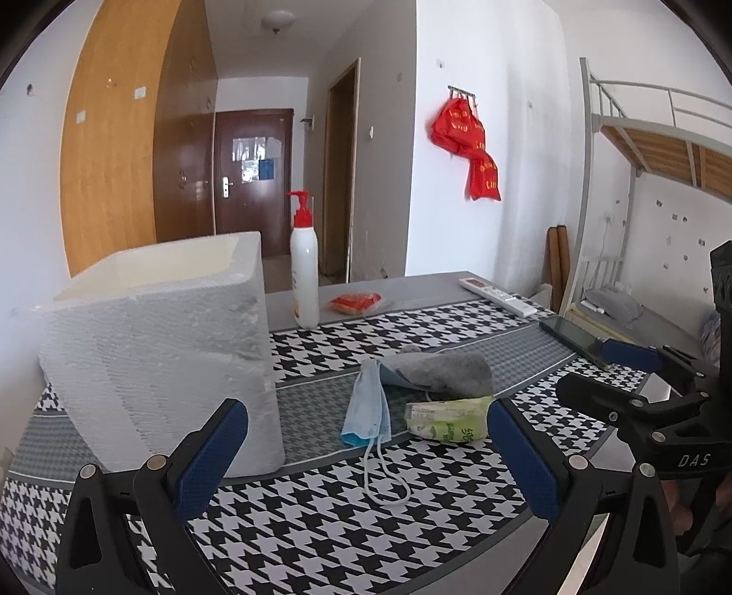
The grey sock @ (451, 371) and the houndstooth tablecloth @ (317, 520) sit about 18.0 cm from each other.
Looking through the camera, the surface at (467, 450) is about 22.4 cm away.
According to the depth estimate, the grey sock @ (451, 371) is 26.3 cm from the camera.
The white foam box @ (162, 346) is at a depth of 13.1 cm.
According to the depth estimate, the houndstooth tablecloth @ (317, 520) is 16.0 cm from the camera.
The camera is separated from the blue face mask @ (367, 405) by 25.2 cm.
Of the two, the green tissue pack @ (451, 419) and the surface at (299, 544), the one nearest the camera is the surface at (299, 544).
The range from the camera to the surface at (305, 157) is 340.9 cm.
